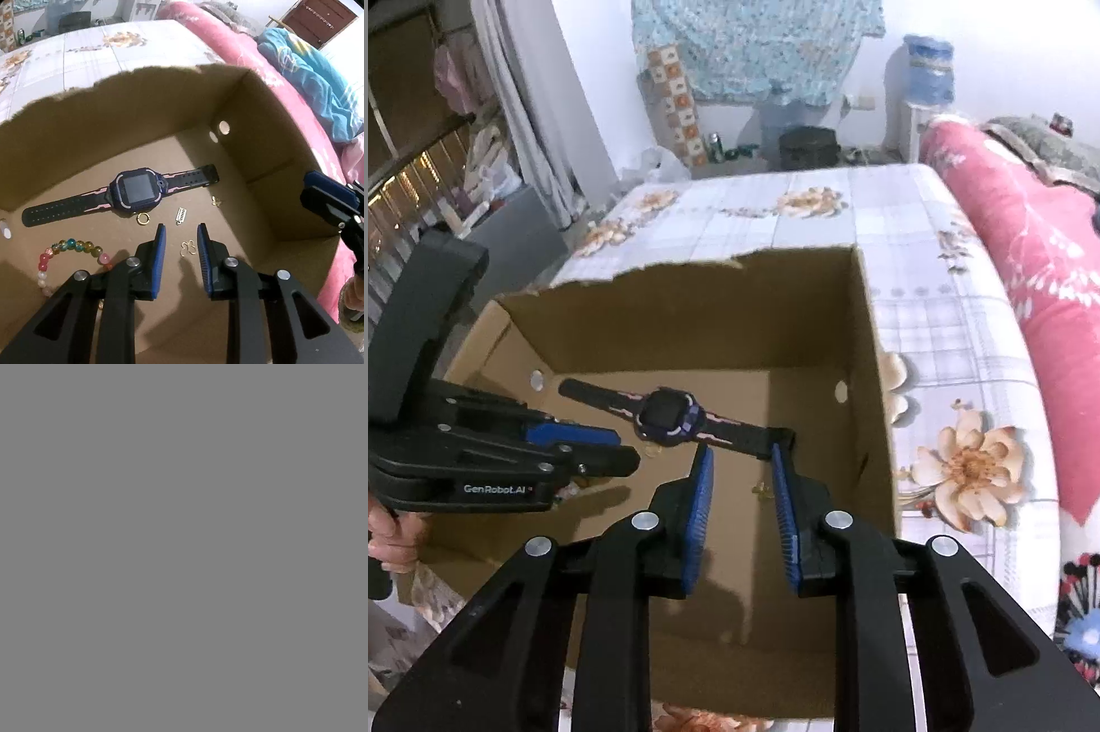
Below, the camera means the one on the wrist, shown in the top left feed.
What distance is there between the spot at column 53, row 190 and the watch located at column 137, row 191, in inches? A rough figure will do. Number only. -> 4
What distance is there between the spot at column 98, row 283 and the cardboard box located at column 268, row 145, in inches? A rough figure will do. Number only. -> 8
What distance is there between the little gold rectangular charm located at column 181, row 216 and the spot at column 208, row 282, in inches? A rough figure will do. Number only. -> 5
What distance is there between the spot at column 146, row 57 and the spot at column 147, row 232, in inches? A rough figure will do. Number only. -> 12
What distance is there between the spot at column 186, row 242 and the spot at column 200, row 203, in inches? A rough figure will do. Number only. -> 2
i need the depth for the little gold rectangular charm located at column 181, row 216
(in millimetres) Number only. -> 187
